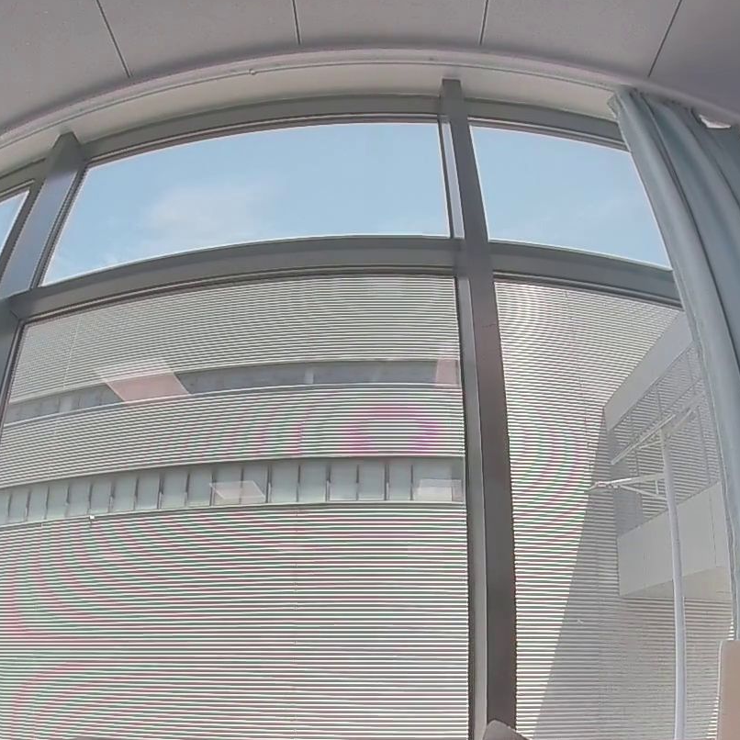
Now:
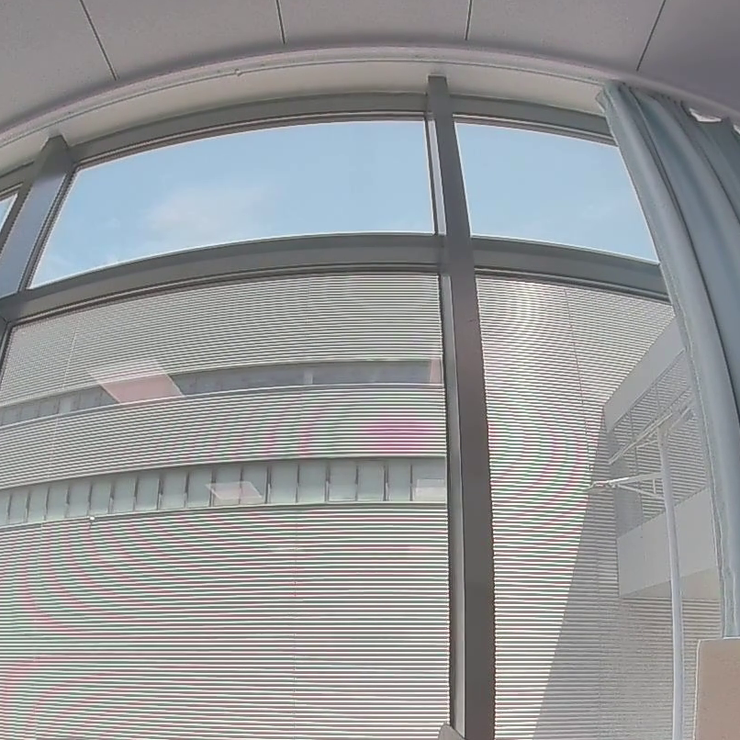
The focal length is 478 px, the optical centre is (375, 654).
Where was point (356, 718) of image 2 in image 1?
[378, 717]
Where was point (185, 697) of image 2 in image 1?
[206, 696]
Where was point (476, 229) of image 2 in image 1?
[489, 232]
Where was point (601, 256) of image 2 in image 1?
[604, 260]
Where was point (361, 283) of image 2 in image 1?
[379, 285]
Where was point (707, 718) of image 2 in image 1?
[729, 715]
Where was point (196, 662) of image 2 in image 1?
[216, 661]
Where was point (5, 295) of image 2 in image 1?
[16, 292]
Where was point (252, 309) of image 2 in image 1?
[271, 310]
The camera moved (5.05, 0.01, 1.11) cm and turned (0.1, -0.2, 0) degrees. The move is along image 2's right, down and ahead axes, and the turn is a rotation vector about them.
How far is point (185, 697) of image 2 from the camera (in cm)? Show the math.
In image 1: (206, 696)
Lens distortion: too large to triangulate
Depth ≈ 107.0 cm
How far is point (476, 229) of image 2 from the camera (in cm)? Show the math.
In image 1: (489, 232)
Lens distortion: too large to triangulate
Depth ≈ 102.3 cm
